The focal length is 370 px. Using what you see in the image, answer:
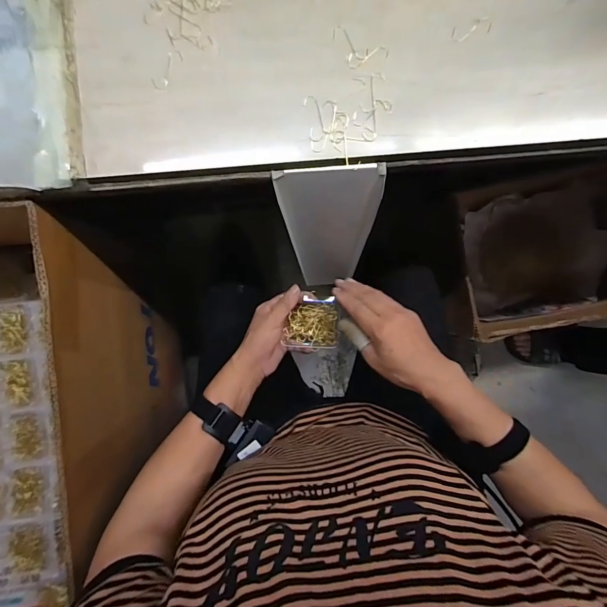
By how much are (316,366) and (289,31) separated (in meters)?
0.874

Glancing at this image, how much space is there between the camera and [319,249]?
1.498ft

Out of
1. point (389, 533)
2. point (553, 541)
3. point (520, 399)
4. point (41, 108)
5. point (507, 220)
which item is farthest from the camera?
point (520, 399)

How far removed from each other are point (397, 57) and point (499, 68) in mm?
105

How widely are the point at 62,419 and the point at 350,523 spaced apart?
0.987ft

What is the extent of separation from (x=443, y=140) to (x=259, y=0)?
0.230 m

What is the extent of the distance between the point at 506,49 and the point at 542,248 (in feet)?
2.441

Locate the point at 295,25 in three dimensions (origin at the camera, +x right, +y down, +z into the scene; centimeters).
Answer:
(-0.8, -27.7, 36.9)

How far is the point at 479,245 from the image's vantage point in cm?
103.8

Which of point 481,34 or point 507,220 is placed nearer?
point 481,34

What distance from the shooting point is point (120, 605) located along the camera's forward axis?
27.5 cm

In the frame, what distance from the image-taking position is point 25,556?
1.816ft

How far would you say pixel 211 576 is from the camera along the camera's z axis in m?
0.255

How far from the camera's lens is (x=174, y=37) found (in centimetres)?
36.7

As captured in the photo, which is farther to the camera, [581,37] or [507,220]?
[507,220]

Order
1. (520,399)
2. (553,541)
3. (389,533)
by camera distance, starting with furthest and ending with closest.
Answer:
1. (520,399)
2. (553,541)
3. (389,533)

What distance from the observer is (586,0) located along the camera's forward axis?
0.382 meters

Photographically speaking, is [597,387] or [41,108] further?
[597,387]

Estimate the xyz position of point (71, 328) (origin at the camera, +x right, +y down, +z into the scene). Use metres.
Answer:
(-0.257, 0.028, 0.411)

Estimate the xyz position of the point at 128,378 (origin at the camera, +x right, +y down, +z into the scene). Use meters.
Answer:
(-0.258, 0.110, 0.547)

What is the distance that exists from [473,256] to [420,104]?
0.767m

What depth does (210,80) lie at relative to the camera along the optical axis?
372mm

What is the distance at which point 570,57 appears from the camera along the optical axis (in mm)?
384
